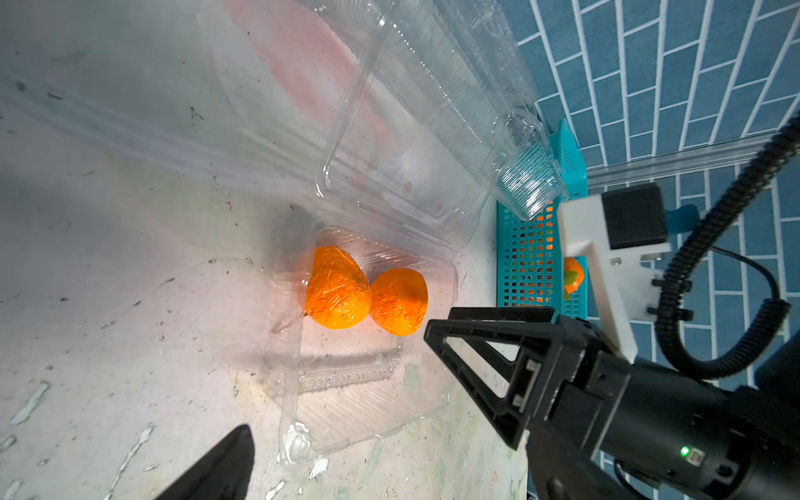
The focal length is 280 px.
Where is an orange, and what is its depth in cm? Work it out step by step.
Pixel: (337, 294)
Opposite edges: (309, 282), (371, 296)
Size in pixels = √((371 − 309)² + (296 − 282)²) = 64 px
Real size ≈ 4.3 cm
Distance = focal length × real size ÷ size in pixels = 280 × 4.3 ÷ 64 = 18.8 cm
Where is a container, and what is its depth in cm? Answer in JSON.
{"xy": [359, 108], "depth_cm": 25.3}
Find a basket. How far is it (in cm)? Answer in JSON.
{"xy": [529, 247], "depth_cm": 44.4}
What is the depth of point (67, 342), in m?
0.124
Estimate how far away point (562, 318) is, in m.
0.162
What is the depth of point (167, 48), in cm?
15.1
